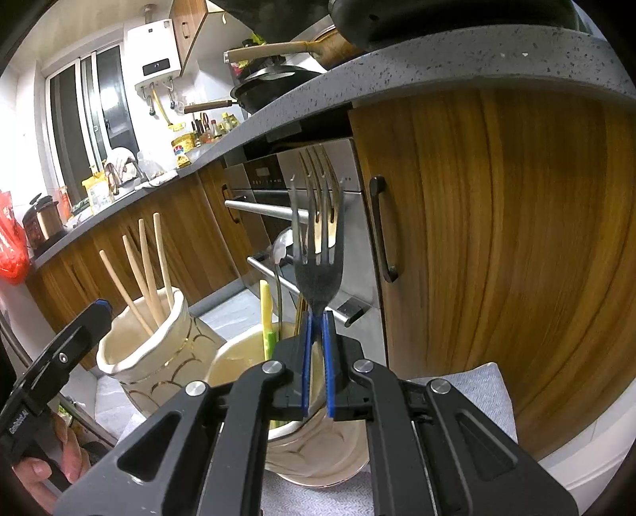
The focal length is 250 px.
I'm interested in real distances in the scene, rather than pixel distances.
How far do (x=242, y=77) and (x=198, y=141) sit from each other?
0.494m

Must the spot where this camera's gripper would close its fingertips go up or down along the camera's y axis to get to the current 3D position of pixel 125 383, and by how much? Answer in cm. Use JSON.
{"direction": "down", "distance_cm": 3.7}

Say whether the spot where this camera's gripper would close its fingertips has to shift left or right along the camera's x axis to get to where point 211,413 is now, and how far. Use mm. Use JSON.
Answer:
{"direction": "left", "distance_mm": 34}

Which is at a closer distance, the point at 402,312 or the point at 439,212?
the point at 439,212

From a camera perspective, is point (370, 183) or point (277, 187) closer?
point (370, 183)

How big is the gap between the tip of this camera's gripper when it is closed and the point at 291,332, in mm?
21

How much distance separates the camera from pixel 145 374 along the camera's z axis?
10.2 cm

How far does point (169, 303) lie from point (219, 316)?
1.235m

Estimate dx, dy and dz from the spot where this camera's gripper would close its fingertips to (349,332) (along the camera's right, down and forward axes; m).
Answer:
(0.080, 0.133, 0.429)

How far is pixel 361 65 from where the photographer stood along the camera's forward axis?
0.180 metres

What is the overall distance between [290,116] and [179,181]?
0.991 m

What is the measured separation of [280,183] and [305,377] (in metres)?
0.461

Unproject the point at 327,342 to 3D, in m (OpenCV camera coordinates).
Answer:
(0.005, 0.033, 0.094)

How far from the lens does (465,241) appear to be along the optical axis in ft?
0.738

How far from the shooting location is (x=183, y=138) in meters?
1.263

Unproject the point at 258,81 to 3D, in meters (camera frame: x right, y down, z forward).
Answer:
(-0.194, -0.617, 0.657)

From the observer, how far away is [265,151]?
0.691 meters

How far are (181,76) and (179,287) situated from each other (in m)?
1.495

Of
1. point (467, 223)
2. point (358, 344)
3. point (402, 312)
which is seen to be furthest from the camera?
point (402, 312)

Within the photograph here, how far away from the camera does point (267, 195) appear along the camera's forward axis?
0.557 meters

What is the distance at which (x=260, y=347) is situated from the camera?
0.485ft

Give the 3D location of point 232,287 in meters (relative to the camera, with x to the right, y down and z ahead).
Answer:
(-0.487, 0.156, 1.384)

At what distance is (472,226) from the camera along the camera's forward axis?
0.211 metres

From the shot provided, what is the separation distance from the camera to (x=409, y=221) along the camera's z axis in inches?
10.94

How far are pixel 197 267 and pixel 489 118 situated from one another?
1.339 m

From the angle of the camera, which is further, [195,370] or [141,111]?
[141,111]

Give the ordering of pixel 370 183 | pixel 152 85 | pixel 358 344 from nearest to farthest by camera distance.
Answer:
1. pixel 358 344
2. pixel 370 183
3. pixel 152 85
